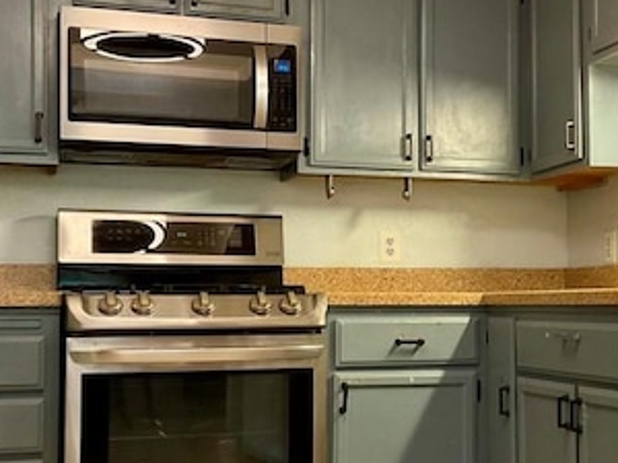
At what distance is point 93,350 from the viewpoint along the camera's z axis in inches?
119

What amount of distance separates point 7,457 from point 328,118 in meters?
1.49

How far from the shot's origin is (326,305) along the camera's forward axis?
3.24 meters

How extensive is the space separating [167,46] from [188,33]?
0.08m

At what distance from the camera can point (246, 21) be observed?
141 inches

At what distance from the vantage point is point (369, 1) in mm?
3721

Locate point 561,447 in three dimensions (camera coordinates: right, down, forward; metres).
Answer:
(0.68, 0.59, 2.82)

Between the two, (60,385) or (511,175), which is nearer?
(60,385)

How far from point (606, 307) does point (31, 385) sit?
1.61m

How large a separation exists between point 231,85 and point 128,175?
501mm

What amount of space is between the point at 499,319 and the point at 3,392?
1.47 m

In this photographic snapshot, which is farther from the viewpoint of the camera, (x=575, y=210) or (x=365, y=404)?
(x=575, y=210)

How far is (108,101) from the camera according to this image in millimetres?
3415

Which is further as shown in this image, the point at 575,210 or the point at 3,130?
the point at 575,210

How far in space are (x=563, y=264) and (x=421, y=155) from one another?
0.79 metres

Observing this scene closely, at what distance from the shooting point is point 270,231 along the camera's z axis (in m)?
3.73

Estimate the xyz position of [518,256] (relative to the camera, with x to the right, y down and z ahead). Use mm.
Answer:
(804, 95, 4041)

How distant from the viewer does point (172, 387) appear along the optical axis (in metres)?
3.12

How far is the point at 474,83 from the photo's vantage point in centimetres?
379

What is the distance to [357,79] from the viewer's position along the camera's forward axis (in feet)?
12.1

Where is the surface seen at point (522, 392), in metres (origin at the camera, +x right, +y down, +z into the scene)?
(0.63, 0.48, 3.10)
